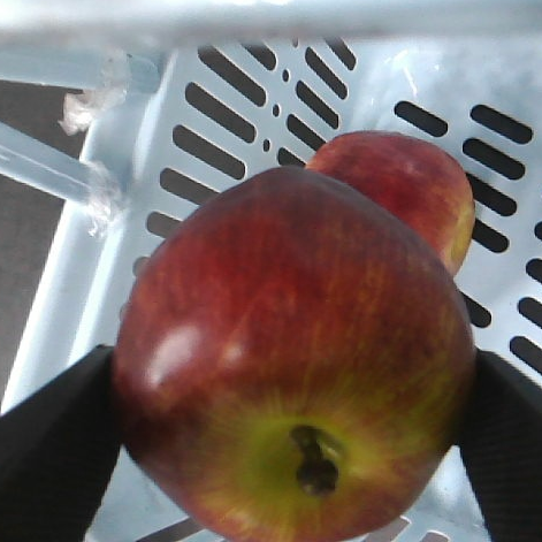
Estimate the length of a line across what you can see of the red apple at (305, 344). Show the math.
Physical size: about 6.4 cm
Edges: (191, 514), (393, 215)
Apparent size = sqrt((393 - 191)^2 + (514 - 215)^2) = 361 px
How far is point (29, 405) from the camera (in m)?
0.089
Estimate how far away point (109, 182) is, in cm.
18.5
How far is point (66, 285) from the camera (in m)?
0.187
